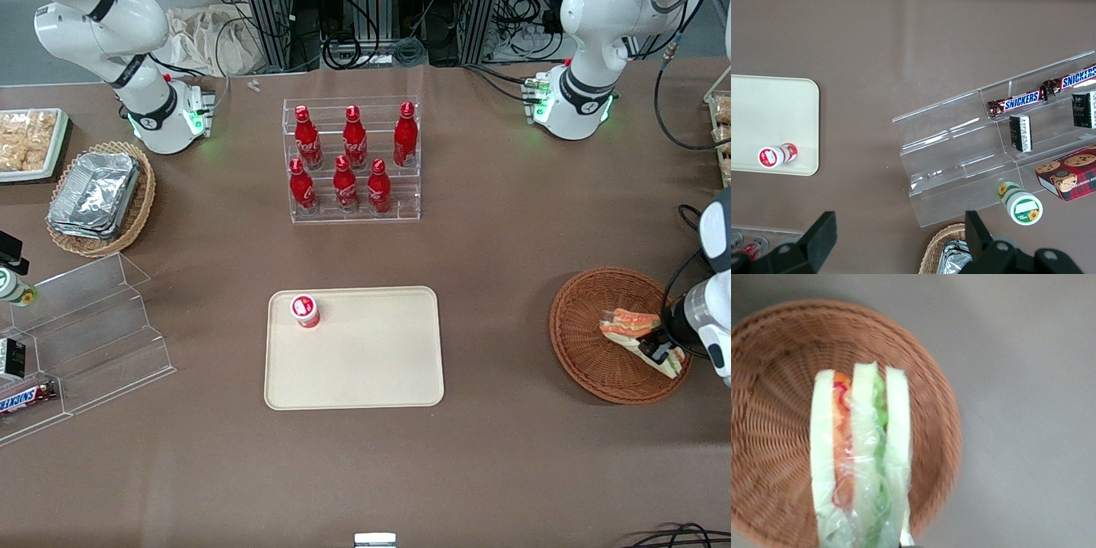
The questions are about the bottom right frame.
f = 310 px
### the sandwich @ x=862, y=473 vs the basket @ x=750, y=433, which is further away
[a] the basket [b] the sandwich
[a] the basket

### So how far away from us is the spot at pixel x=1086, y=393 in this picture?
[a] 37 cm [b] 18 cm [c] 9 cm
[a] 37 cm

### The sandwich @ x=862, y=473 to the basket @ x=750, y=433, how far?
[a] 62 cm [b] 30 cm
[b] 30 cm

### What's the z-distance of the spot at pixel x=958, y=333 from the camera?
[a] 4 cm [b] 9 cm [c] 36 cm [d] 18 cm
[c] 36 cm

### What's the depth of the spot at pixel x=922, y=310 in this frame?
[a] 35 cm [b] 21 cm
[a] 35 cm

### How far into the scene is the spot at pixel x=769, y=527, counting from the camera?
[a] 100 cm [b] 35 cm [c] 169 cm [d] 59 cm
[b] 35 cm

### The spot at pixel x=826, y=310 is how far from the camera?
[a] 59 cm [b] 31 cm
[b] 31 cm

